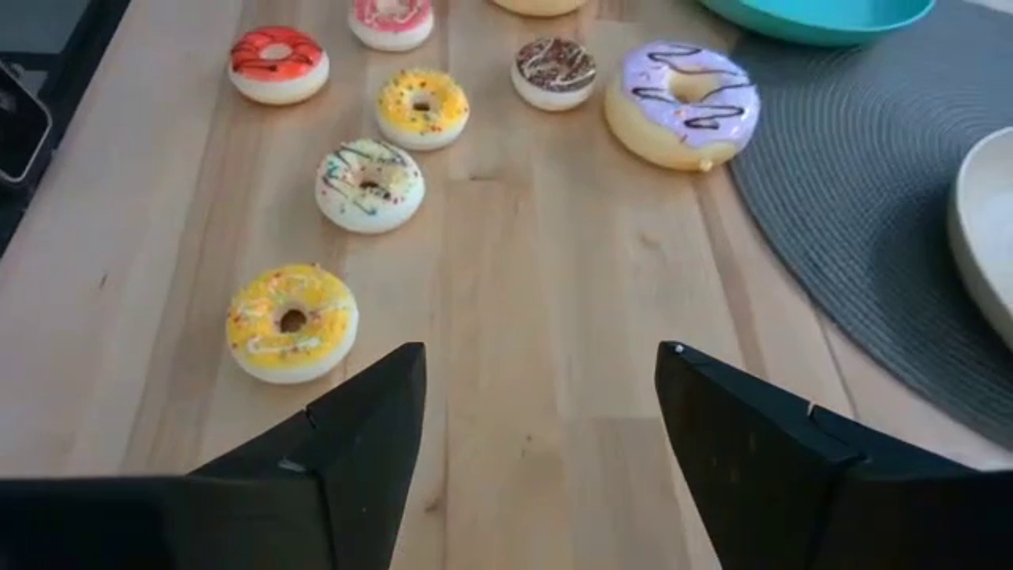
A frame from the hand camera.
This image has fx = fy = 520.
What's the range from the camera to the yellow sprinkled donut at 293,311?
20.6 centimetres.

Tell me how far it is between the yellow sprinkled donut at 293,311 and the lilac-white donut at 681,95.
23.0 centimetres.

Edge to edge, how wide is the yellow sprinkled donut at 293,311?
4.8 centimetres.

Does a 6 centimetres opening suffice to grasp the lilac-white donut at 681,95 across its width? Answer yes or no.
No.

